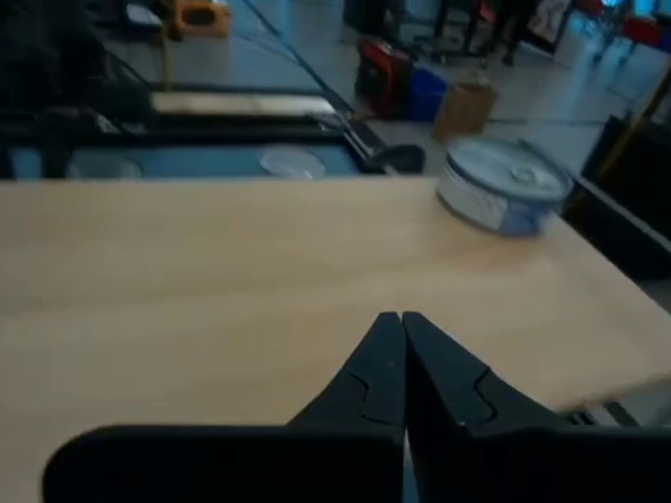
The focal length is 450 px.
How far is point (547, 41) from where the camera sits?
4870 mm

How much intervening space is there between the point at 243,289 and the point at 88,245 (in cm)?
8.1

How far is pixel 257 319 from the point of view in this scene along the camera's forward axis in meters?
0.21

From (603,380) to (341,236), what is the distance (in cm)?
15.5

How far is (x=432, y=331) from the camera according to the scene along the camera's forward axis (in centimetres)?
9.2

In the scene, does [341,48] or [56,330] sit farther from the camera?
[341,48]

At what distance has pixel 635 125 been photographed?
79.54 inches

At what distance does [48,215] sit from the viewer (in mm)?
240

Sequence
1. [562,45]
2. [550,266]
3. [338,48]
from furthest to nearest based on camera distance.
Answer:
[562,45] → [338,48] → [550,266]

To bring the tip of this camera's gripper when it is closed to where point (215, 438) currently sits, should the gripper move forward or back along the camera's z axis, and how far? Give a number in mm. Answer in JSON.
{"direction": "back", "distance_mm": 73}

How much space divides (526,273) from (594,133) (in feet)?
12.16

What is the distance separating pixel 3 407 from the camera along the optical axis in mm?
159

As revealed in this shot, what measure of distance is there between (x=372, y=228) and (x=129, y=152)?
0.42 meters

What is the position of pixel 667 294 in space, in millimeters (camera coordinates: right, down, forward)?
(1477, 190, 1957)

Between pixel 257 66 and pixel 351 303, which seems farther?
pixel 257 66

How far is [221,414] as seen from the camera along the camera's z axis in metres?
0.17

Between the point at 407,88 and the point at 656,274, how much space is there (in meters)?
1.74

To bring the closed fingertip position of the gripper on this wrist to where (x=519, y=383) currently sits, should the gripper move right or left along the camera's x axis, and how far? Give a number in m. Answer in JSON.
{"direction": "right", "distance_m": 0.070}

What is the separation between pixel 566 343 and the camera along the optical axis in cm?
23.0

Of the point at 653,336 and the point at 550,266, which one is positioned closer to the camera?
the point at 653,336

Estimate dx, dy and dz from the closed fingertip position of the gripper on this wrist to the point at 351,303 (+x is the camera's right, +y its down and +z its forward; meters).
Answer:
(-0.007, 0.007, 0.119)

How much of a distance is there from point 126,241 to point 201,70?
320.0 centimetres

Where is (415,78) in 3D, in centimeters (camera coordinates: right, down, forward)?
(52.4, -112.3, 295.0)

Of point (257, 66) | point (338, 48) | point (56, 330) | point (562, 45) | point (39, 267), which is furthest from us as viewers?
point (562, 45)

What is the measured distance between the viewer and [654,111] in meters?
2.34

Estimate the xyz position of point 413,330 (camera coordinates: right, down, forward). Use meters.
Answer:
(0.016, 0.016, 0.093)

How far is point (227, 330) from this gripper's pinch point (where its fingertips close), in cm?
11.3
